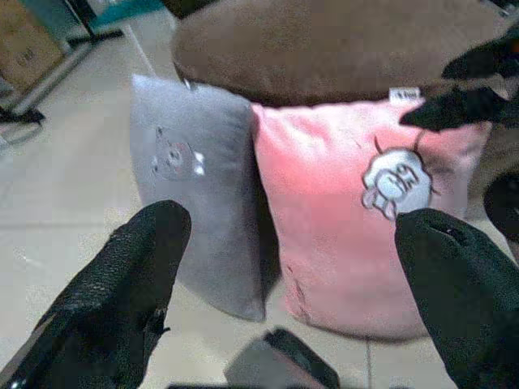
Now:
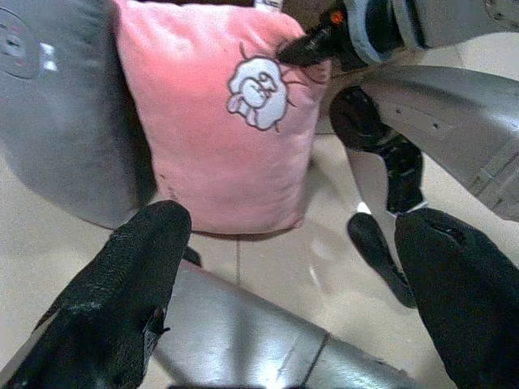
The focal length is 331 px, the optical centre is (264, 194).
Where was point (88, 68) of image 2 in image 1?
[229, 170]
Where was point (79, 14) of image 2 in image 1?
[226, 126]
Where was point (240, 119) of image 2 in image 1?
[376, 212]
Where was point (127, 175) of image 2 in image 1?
[254, 264]
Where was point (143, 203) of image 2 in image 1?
[266, 291]
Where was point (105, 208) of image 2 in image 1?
[232, 296]
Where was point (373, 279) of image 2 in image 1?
out of view
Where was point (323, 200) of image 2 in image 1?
hidden
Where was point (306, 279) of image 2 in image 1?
out of view
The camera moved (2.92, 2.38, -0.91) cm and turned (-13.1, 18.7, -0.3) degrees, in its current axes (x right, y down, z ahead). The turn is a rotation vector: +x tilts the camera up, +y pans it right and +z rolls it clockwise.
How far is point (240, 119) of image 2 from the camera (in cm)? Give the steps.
Same point in image 1: (376, 212)
Lens distortion: small
Corrected for the turn = (376, 212) rotated by (13.1, -18.7, 0.3) degrees = (264, 136)
Shift in x = 264 - 240 = 24 px
Pixels from centre = 264 - 264 = 0 px
Depth = (focal length * move right - pixels from centre * move ahead) / shift = (331 * 2.92 - 0 * (-0.91)) / 24 = (966.52 - 0) / 24 = 966.52 / 24 = 40.3 cm
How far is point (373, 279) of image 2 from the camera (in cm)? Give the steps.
Same point in image 1: out of view, so can't triangulate
Depth: about 65.6 cm
